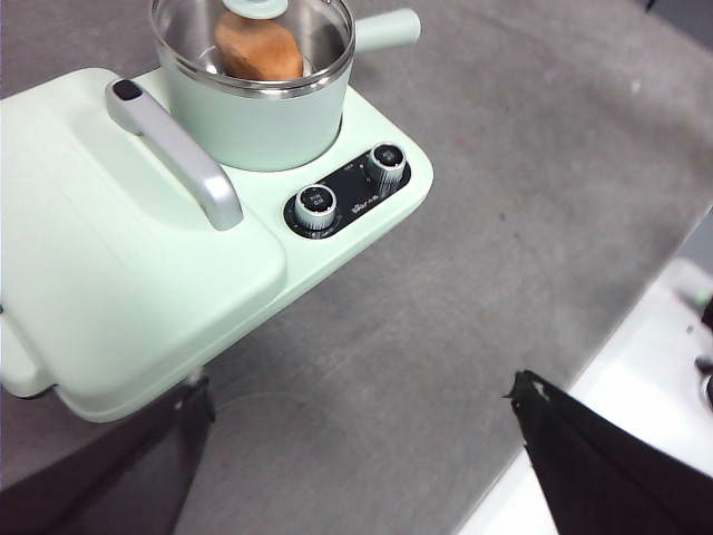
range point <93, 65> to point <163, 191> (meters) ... 0.27
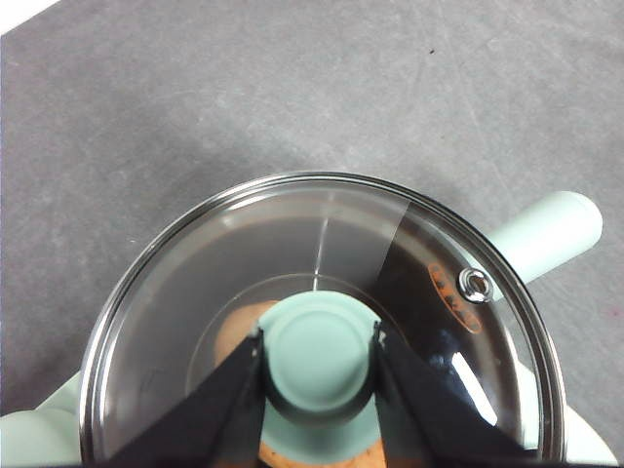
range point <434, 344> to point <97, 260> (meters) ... 0.26
